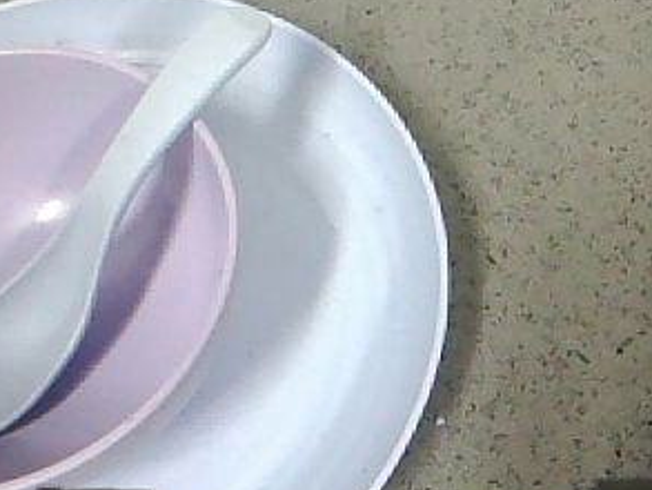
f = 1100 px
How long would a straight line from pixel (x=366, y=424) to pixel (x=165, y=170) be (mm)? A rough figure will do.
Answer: 97 millimeters
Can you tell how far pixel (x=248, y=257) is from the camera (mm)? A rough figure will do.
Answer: 349 millimeters
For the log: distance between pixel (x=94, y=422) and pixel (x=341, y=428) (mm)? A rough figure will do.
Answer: 72 millimeters
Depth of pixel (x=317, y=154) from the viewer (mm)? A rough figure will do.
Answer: 362 millimeters
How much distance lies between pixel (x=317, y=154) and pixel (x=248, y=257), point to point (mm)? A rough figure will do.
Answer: 42 millimeters
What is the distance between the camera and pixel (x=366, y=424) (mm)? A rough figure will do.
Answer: 310 millimeters
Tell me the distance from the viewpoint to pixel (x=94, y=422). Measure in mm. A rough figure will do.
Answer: 323 millimeters
